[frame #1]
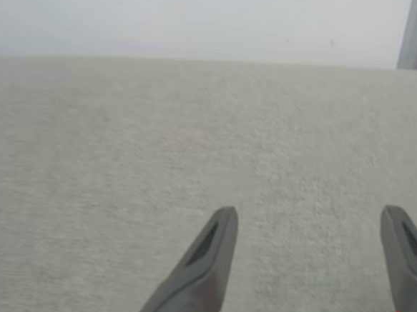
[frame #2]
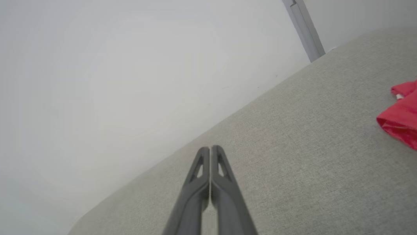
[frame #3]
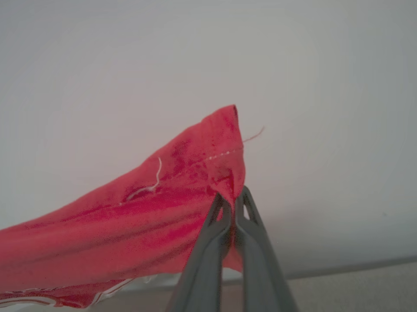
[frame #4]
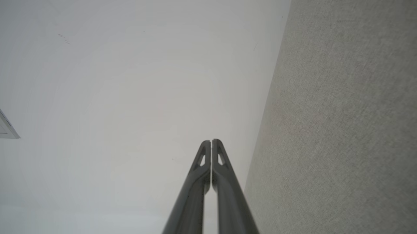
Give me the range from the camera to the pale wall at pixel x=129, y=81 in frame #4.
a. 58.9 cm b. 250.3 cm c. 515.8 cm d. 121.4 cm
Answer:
a.
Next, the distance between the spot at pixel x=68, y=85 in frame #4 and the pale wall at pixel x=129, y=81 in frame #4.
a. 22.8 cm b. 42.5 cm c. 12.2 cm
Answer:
a.
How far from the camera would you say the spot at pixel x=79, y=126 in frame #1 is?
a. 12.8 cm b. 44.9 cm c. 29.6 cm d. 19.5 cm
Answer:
c.
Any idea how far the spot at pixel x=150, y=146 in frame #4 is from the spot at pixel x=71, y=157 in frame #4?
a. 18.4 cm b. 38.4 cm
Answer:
b.
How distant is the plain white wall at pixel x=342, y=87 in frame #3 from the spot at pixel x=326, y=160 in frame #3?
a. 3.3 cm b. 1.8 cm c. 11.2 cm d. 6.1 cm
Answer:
c.
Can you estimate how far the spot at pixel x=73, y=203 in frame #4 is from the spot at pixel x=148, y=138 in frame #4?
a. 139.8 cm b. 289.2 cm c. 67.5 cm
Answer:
c.
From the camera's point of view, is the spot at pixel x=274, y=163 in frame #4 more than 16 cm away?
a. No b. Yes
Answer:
b.
